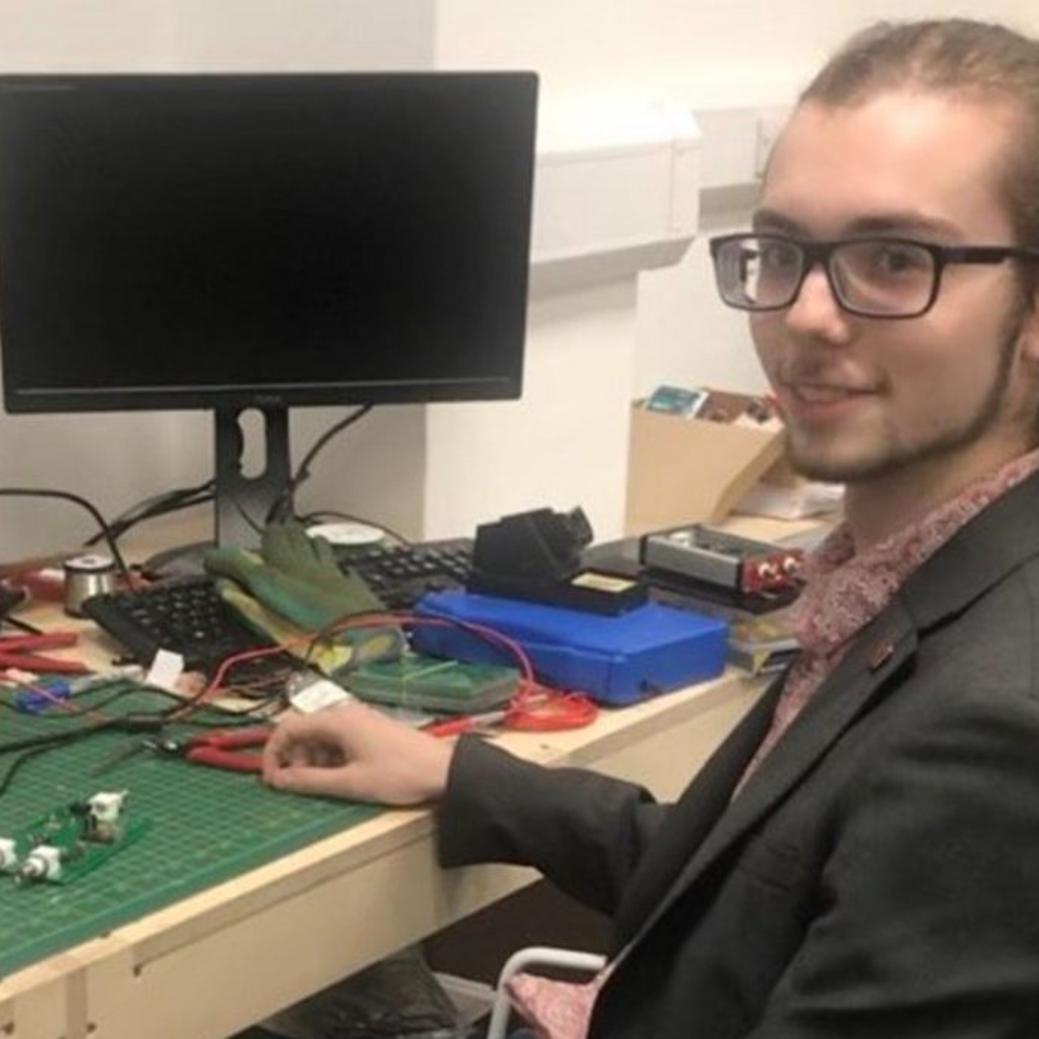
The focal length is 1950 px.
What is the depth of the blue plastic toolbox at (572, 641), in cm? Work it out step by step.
Edges: (411, 641), (728, 659)
Actual size ≈ 29.7 cm
Size in pixels = √((728 − 411)² + (659 − 641)²) = 318 px
Depth = focal length × actual size ÷ size in pixels = 1950 × 29.7 ÷ 318 = 182.1 cm
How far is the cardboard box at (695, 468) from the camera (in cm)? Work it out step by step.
Edges: (627, 459), (781, 459)
Actual size ≈ 20.9 cm
Size in pixels = 781 − 627 = 154 px
Depth = focal length × actual size ÷ size in pixels = 1950 × 20.9 ÷ 154 = 264.6 cm
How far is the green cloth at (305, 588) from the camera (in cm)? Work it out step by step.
Edges: (267, 525), (396, 654)
Actual size ≈ 17.6 cm
Size in pixels = √((396 − 267)² + (654 − 525)²) = 182 px
Depth = focal length × actual size ÷ size in pixels = 1950 × 17.6 ÷ 182 = 188.6 cm
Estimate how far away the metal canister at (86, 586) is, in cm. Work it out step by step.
Edges: (79, 555), (79, 615)
Actual size ≈ 6.1 cm
Size in pixels = 615 − 555 = 60 px
Depth = focal length × actual size ÷ size in pixels = 1950 × 6.1 ÷ 60 = 198.2 cm
